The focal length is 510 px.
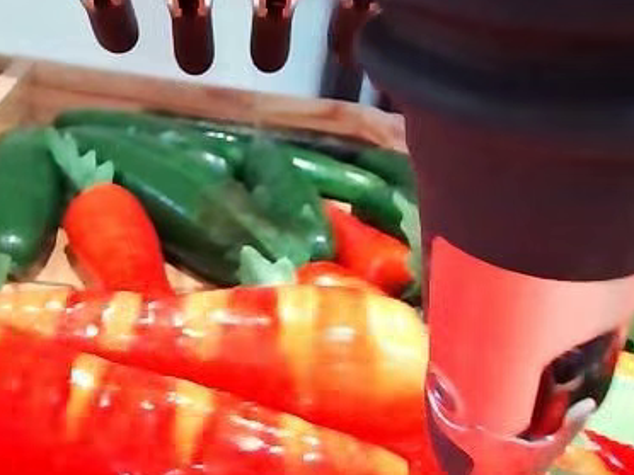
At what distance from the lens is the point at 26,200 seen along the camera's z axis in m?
0.252

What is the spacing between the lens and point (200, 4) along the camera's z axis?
0.153m

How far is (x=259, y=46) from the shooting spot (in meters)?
0.179

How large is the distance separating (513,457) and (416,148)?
5.3cm

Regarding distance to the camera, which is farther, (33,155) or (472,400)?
(33,155)

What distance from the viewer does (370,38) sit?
0.064 metres

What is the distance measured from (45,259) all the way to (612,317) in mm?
242

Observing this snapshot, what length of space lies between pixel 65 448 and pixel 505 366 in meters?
0.081

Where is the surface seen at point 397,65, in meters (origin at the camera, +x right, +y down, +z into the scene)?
(0.009, -0.020, 0.061)

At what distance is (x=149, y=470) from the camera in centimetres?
10.4

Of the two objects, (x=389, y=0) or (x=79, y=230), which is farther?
(x=79, y=230)

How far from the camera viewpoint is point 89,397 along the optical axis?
10.4 cm

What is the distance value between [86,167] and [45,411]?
214mm

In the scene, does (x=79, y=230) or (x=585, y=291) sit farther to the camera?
(x=79, y=230)

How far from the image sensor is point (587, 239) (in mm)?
64

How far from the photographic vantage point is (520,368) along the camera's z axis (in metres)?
0.078

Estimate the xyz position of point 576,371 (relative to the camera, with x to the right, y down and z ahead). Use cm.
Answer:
(3.5, 1.8, 7.8)

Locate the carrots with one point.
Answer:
(111, 377)
